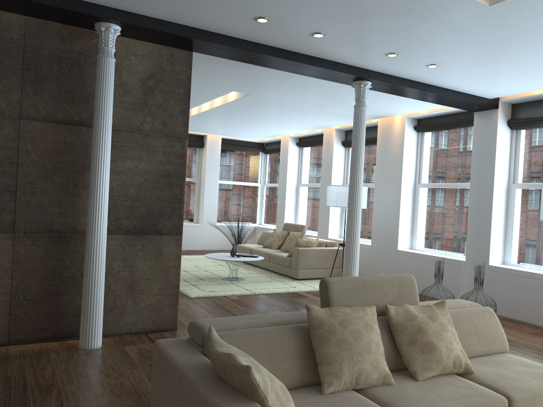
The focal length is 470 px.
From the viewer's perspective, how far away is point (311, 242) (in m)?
8.51

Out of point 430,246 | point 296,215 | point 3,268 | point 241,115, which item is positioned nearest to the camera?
point 3,268

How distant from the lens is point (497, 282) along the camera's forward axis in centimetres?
654

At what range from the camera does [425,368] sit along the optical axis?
2839 millimetres

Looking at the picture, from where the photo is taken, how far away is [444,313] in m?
3.18

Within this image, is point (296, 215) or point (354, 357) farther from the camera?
point (296, 215)

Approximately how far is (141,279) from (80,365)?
1087 mm

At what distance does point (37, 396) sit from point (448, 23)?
4256 mm

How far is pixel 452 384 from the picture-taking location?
2783 millimetres

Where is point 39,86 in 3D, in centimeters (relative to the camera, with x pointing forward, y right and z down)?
(419, -207, -105)

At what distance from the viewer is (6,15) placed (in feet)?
13.3

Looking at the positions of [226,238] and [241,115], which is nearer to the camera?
[241,115]

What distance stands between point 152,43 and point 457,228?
5451 mm

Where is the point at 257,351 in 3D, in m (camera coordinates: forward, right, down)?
(2.55, -0.07, 0.80)

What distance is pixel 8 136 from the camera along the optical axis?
408 cm

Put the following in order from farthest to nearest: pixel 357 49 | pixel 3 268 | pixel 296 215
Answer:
pixel 296 215, pixel 357 49, pixel 3 268

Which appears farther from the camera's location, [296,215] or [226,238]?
[226,238]

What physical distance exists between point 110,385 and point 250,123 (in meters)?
7.20

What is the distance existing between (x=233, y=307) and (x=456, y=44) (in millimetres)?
3989

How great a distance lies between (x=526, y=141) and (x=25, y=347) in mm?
6654

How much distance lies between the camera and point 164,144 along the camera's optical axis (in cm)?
476

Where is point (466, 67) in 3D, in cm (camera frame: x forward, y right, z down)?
(515, 214, -150)

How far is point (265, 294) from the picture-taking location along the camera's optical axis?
7037 mm
